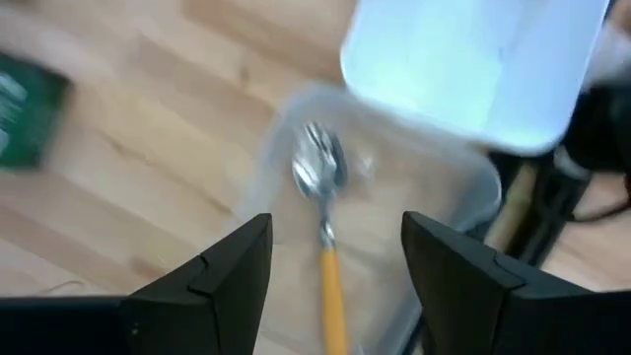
The orange handle near (333, 296) lies at roughly 26 centimetres from the camera.
The straight-line distance between the surface at (534, 62) and the orange handle near (333, 296) is 25 centimetres.
distance from the surface at (385, 261) to the surface at (560, 292) is roughly 22 centimetres
